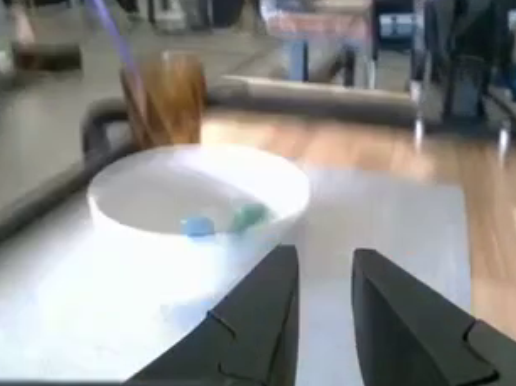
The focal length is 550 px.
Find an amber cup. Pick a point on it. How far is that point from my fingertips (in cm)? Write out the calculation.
Where the fingertips would meet: at (336, 276), depth ~ 11.0 cm
Amber cup: at (167, 95), depth ~ 58.1 cm
Ahead = object depth - fingertip depth = 58.1 - 11.0 = 47.1 cm
Right of the fingertips ~ -13.6 cm
Down from the fingertips ~ -11.1 cm
Straight-line distance = sqrt(ahead**2 + right**2 + down**2) = sqrt(47.1**2 + (-13.6)**2 + (-11.1)**2) = 50.3 cm
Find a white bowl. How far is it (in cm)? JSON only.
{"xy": [171, 184], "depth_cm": 45.2}
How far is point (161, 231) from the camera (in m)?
0.444
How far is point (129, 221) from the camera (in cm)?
41.4
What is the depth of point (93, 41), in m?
5.088
